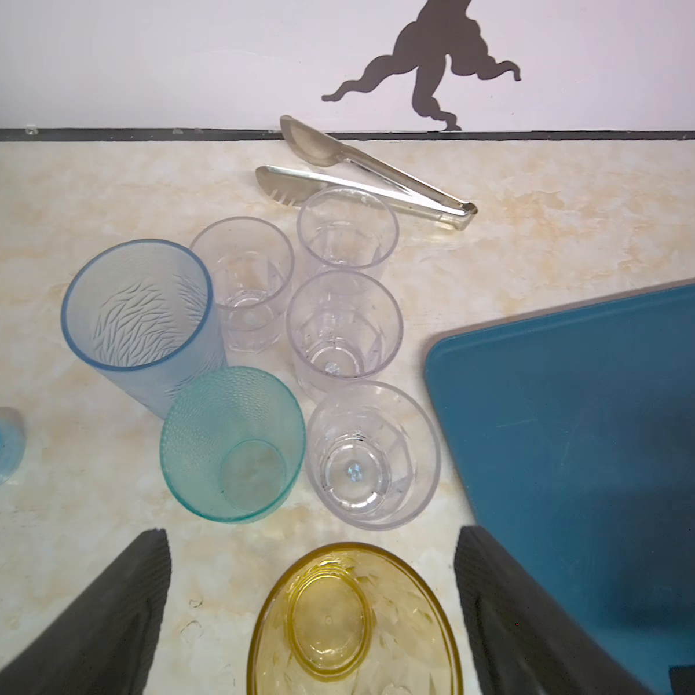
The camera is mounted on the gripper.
Query: Pushed sideways the short way to the frame's border, which border does the dark teal tray at <628, 416> hit, right or left?
Result: right
Query: When listing objects in order starting from the image's left edge, does the teal tumbler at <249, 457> come after or before the gripper?
Result: before
